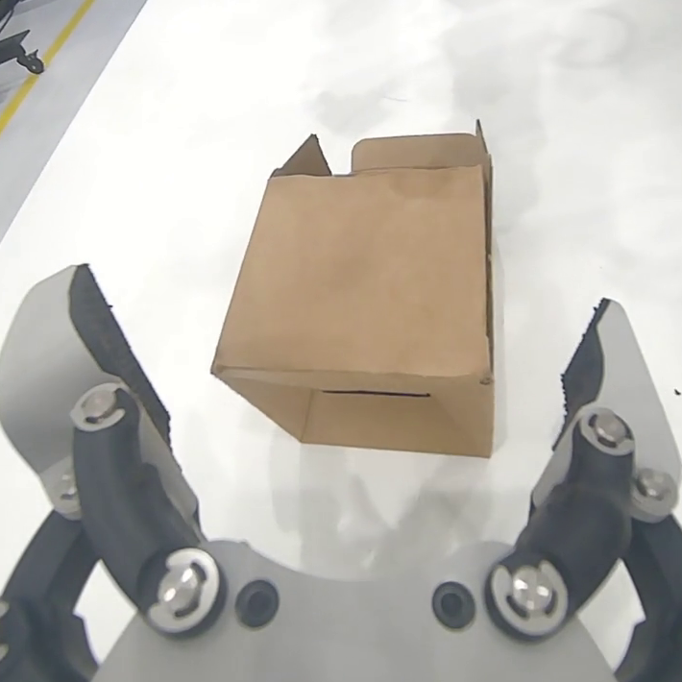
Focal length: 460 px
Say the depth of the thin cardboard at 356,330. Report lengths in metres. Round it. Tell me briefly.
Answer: The camera is 0.13 meters from the thin cardboard at 356,330.
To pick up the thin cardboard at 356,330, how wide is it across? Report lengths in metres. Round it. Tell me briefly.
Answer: Just about 0.08 meters.
